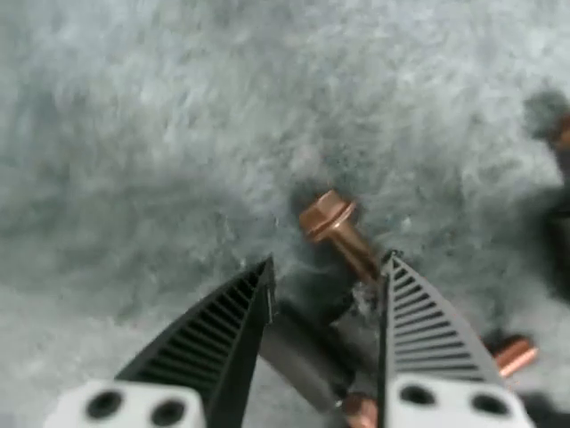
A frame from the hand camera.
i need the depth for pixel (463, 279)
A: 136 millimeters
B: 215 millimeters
A

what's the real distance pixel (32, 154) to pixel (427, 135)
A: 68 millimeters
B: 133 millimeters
B

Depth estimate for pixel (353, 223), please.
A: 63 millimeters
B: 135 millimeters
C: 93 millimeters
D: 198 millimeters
B

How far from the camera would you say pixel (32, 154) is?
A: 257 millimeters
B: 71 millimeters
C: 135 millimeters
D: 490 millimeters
C

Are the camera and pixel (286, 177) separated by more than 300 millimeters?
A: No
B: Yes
A

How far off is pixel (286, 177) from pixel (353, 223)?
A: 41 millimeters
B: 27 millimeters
B

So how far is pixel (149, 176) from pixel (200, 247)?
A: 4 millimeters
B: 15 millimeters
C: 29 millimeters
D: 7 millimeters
C

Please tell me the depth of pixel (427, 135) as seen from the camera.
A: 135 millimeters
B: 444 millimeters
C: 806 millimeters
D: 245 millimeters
A

